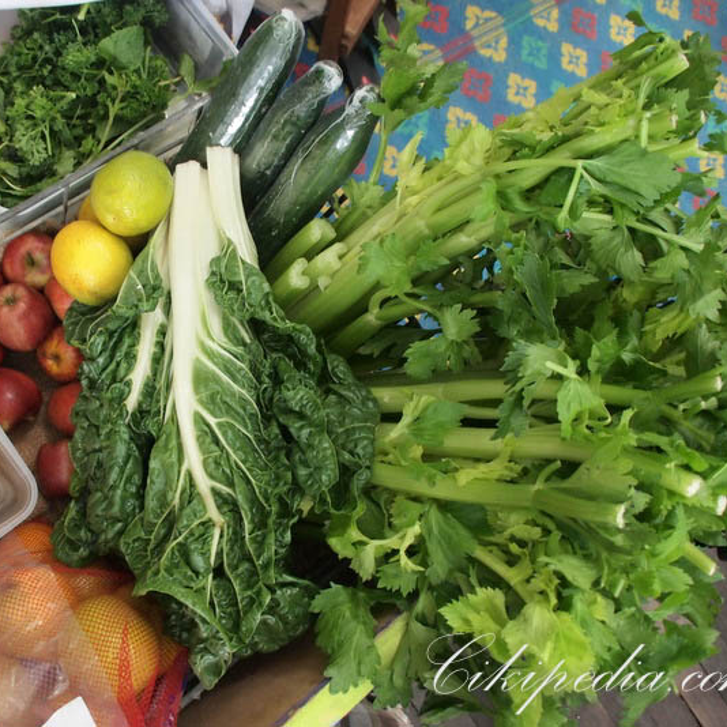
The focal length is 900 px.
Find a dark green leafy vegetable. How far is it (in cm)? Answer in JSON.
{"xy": [210, 430], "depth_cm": 68.0}
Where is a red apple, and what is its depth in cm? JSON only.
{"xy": [19, 317], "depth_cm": 83.6}
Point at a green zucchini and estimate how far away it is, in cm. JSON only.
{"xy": [313, 172], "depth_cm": 77.9}
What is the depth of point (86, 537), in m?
0.720
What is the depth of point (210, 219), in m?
0.746
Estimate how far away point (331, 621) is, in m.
0.666
